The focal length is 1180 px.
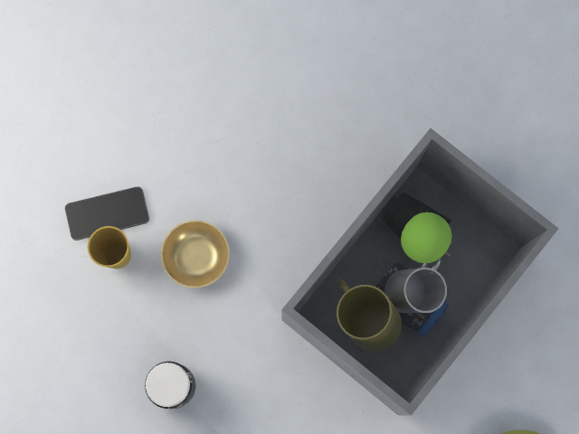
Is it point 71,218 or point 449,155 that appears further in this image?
point 71,218

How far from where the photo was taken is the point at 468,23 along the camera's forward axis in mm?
2168

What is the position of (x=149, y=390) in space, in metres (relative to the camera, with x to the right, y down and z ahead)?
(-0.230, 0.286, 1.950)

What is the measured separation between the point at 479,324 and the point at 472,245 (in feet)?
0.879

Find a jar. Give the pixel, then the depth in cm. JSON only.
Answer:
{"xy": [170, 385], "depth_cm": 195.2}

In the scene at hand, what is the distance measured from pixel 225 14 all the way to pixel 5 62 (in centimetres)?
41.0

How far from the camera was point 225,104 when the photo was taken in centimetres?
214.2

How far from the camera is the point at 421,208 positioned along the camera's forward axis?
2.034 m

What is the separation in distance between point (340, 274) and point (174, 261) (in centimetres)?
29.5

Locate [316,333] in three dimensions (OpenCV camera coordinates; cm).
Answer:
(4.2, 18.2, 185.6)

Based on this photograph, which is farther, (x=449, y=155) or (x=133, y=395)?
(x=133, y=395)

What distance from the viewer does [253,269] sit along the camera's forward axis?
2093 mm

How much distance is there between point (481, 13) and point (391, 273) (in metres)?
0.528

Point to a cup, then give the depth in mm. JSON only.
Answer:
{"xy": [109, 248], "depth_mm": 2094}

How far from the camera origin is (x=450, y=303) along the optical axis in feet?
6.830

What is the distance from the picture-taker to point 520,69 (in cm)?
215.5

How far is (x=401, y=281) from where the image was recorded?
191.5 cm

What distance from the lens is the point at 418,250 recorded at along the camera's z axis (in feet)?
6.170
